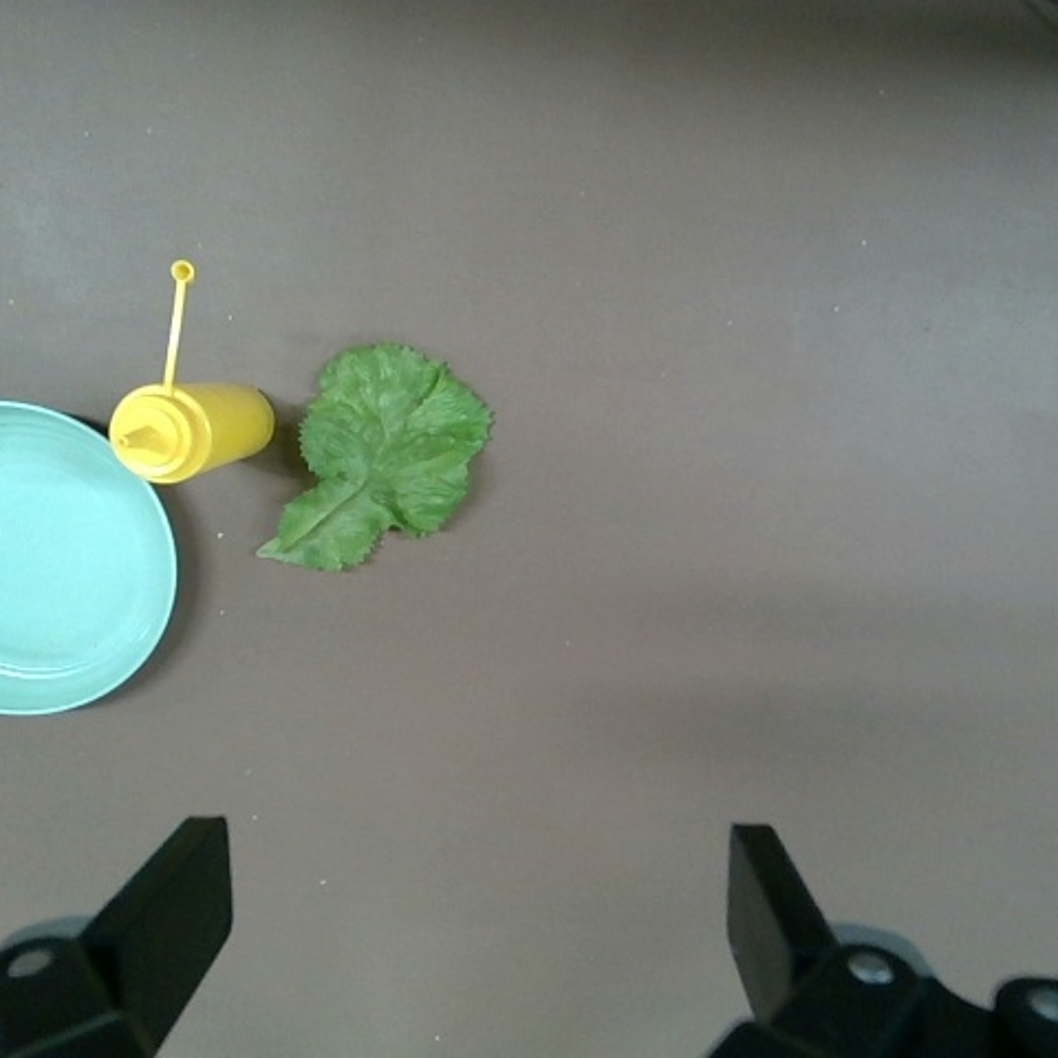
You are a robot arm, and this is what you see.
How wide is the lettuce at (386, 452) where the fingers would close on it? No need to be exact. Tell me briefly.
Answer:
I'd put it at 11 cm.
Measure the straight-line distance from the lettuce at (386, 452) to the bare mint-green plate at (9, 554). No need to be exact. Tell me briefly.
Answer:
Roughly 25 cm.
